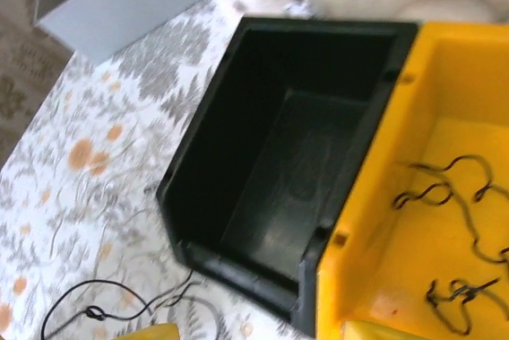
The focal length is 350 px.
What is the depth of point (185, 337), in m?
0.28
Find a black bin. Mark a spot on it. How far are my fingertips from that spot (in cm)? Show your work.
Where the fingertips would meet: at (261, 338), depth ≈ 9.3 cm
Black bin: at (253, 192), depth ≈ 28.6 cm
Forward = object depth − fingertip depth = 28.6 − 9.3 = 19.3 cm
Right of the fingertips ≈ -0.4 cm
Down from the fingertips ≈ -4.6 cm
Distance = √(forward² + right² + down²) = √(19.3² + (-0.4)² + (-4.6)²) = 19.8 cm
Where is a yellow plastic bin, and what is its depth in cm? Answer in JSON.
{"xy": [448, 273], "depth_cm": 20.8}
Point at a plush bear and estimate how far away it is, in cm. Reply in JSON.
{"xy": [448, 5], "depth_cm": 20.6}
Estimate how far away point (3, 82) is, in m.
0.51
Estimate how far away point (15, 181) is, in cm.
45.9
